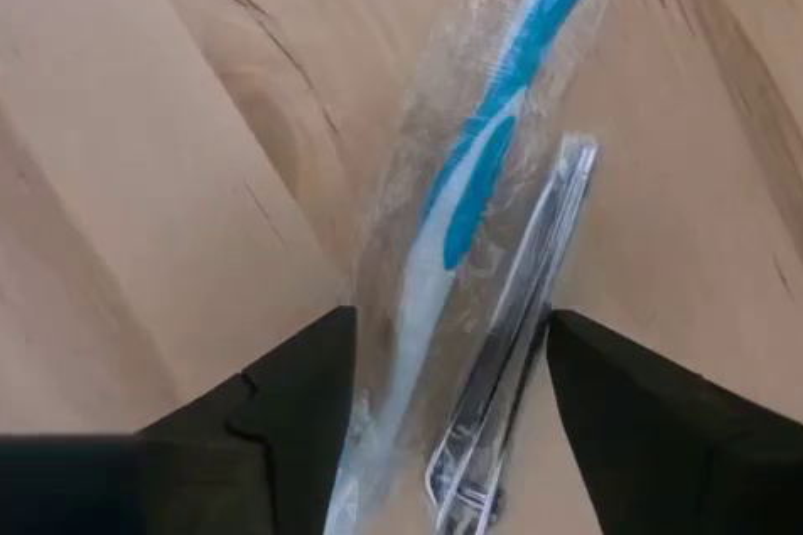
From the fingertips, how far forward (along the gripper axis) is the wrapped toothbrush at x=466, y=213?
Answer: 0.6 cm.
